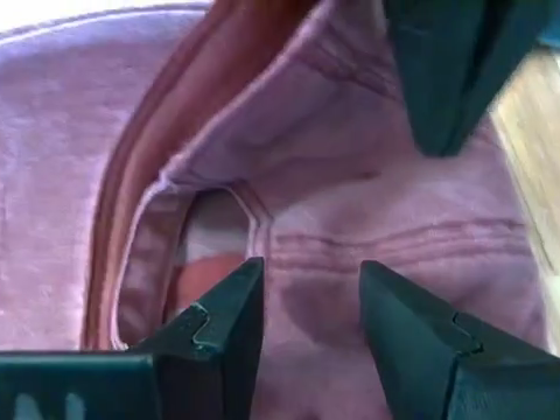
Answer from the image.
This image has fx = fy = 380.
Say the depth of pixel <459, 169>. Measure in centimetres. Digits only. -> 13.1
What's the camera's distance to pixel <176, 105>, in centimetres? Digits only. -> 11.8
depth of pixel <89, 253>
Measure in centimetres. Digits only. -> 13.6
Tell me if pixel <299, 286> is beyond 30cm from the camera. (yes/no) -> no
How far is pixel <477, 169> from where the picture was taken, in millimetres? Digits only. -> 131
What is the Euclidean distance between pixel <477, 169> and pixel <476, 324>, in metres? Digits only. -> 0.079
